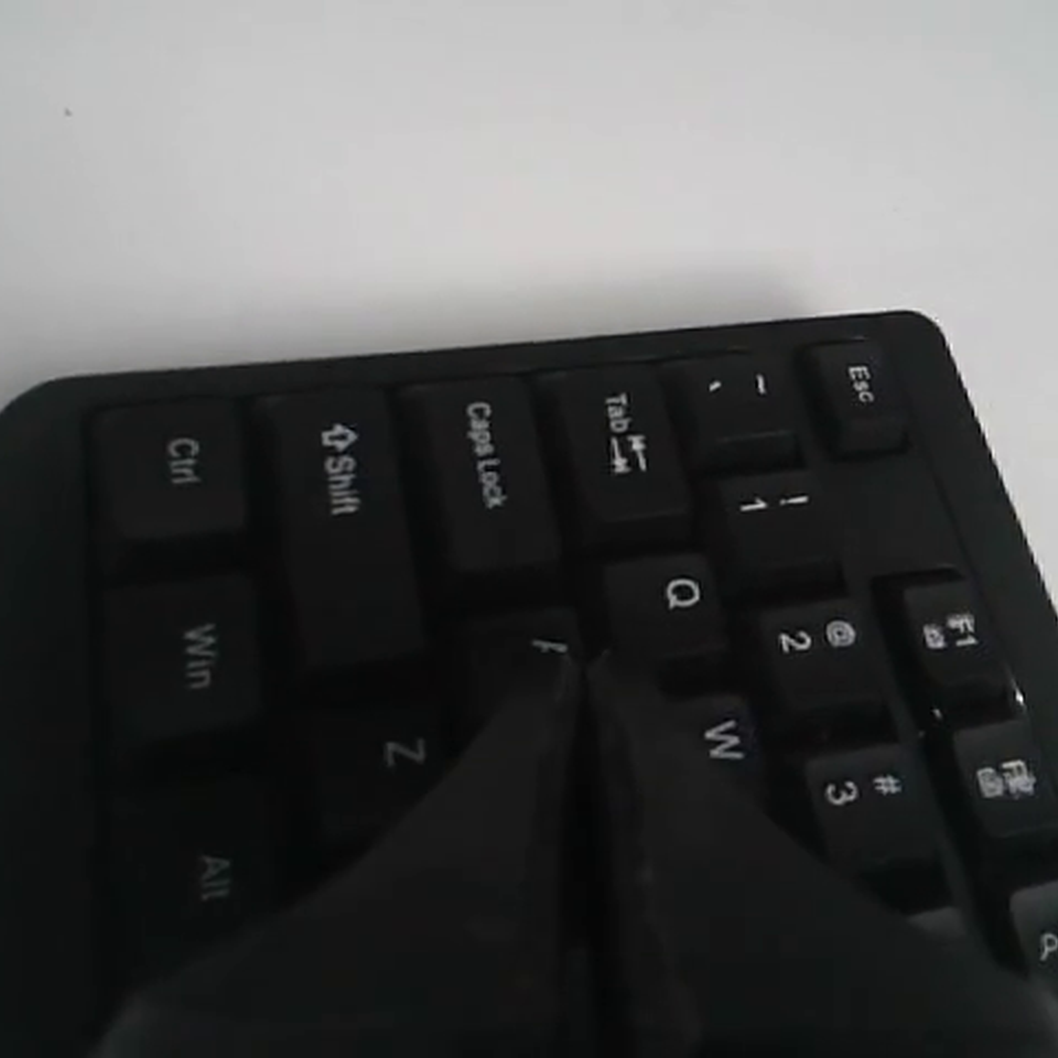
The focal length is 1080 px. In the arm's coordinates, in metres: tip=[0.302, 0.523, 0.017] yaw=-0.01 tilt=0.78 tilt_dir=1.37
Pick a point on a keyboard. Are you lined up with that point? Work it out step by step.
Keyboard: pixel (252, 589)
Spot straight below the gripper: (537, 815)
Error right in the image ≈ -0.038 m
Error up in the image ≈ 0.022 m
Image right, in the arm's axes = (cos(yaw), sin(yaw)) = (cos(-0.01), sin(-0.01)) = (1.000, -0.010)
Image up, in the arm's axes = (-sin(yaw), cos(yaw)) = (0.010, 1.000)
Move = error right × image right + error up × image up = -0.038 × (1.000, -0.010) + 0.022 × (0.010, 1.000) = (-0.038, 0.022) m
Target = tip + move = (0.302, 0.523) + (-0.038, 0.022) = (0.264, 0.545) m
Distance to move = √((-0.038)² + 0.022²) = 0.044 m
Lined up (within 0.02 m)? 0.044 ≥ 0.02, so no
